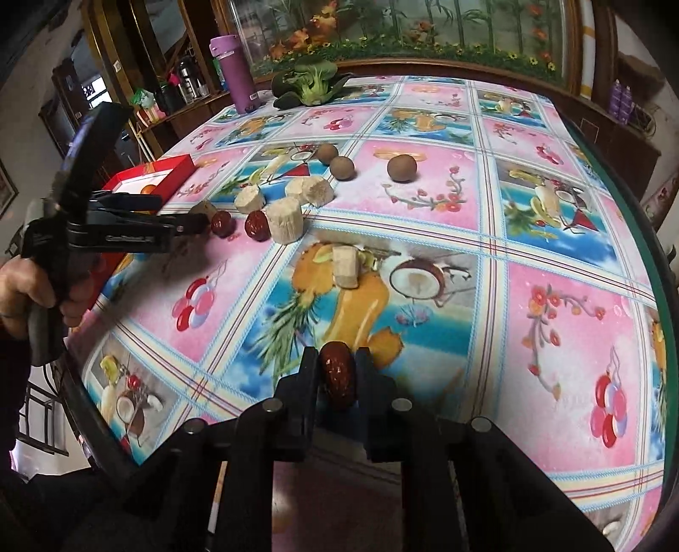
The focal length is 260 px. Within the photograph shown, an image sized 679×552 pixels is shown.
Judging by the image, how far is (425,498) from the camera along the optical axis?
1.52 inches

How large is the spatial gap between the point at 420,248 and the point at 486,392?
9.6cm

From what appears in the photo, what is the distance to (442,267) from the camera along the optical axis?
14.9cm

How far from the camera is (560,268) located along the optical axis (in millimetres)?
130

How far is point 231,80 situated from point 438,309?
2.033ft

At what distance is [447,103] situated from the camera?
32.5cm

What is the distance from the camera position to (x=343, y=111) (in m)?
0.340

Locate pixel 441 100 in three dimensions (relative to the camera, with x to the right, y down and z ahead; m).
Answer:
(0.178, -0.315, 0.333)

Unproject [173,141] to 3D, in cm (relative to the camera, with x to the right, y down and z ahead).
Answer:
(-136.5, -122.3, 162.5)

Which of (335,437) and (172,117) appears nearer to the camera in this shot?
(335,437)

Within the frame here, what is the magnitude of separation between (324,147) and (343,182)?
0.046 meters

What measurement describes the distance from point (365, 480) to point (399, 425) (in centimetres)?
4.8

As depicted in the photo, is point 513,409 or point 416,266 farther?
point 416,266

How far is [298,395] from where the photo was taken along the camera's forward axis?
8.0cm

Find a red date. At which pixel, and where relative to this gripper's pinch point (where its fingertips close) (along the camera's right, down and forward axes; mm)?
[337, 376], offset (-1, 1, -25)

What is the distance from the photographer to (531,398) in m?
0.094

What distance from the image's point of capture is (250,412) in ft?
0.223

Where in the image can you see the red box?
(169,172)

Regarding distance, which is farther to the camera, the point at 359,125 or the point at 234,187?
the point at 359,125
